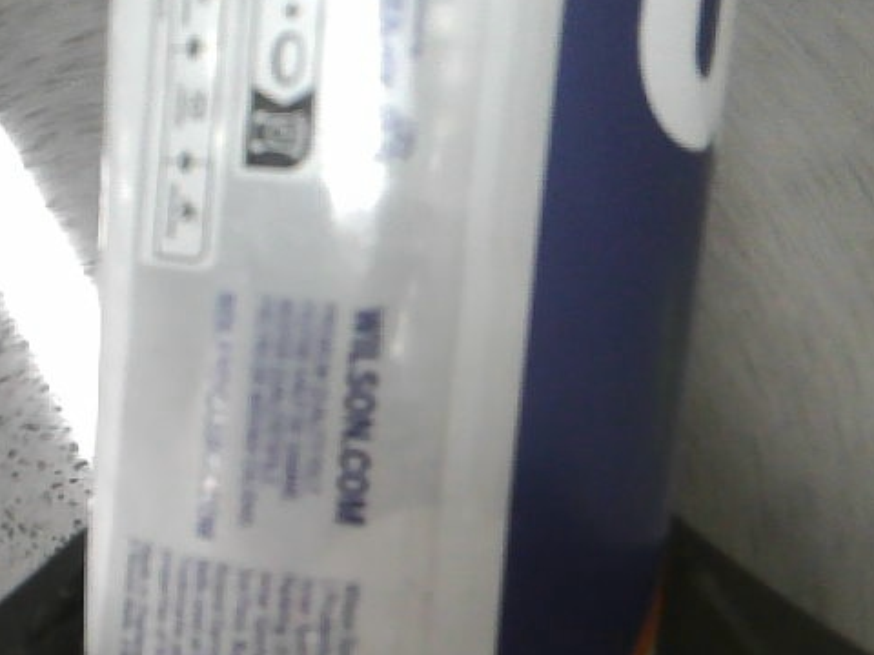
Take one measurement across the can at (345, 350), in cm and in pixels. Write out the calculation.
Physical size ≈ 6.3 cm
Endpoints: (102, 341), (680, 363)
Size in the image = √((680 − 102)² + (363 − 341)²) = 578 px
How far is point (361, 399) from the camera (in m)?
0.09
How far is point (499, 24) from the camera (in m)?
0.08
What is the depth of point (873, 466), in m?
0.20
